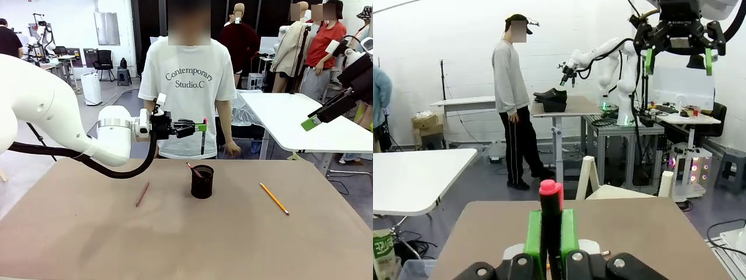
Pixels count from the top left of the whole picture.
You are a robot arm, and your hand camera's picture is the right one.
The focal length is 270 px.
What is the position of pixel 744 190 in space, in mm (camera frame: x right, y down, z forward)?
(2126, 535, 2505)

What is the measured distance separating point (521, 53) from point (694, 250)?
12.128 ft

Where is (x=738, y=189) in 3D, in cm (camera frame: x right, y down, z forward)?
(196.3, 50.4, 242.4)

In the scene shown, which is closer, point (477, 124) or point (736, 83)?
point (736, 83)

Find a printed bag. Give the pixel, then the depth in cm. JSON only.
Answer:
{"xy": [383, 248], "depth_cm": 128.1}

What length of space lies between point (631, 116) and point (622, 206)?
64.91 inches

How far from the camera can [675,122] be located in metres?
2.18

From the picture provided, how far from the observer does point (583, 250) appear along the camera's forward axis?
0.379ft

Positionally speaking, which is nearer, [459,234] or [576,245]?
[576,245]

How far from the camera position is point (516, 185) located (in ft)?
8.98

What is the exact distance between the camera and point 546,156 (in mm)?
3616

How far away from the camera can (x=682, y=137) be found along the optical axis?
2.54 m

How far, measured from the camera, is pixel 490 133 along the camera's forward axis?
3976mm

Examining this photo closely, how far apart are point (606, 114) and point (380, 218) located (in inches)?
100.58

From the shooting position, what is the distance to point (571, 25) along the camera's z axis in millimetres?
3715

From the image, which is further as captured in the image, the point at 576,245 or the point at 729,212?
the point at 729,212

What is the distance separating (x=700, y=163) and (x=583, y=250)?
2731 mm

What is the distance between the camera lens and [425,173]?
0.92 meters
